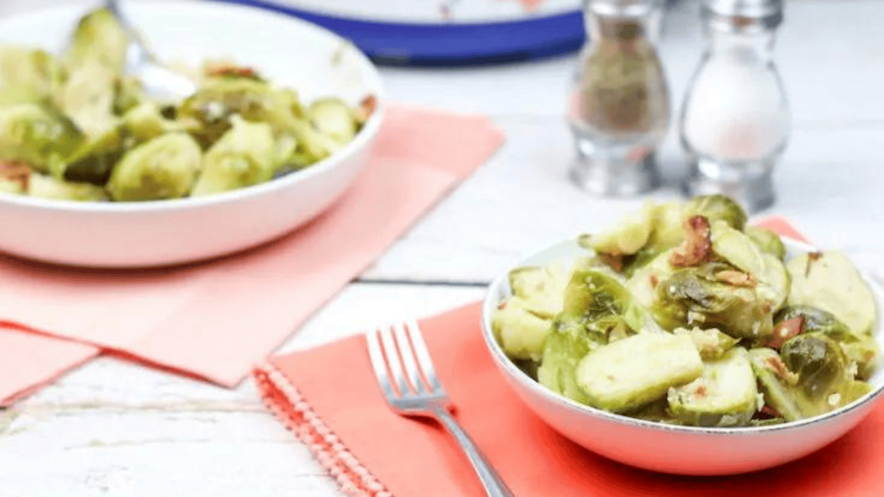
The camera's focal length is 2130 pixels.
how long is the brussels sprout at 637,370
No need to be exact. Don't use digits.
Thirty-six millimetres

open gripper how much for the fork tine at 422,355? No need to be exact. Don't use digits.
Four millimetres

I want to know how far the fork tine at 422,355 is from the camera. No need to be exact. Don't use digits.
Seven hundred ten millimetres

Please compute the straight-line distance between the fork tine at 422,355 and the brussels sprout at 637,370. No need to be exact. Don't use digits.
One hundred seven millimetres

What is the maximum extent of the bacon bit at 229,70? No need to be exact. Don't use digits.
Twenty-one millimetres

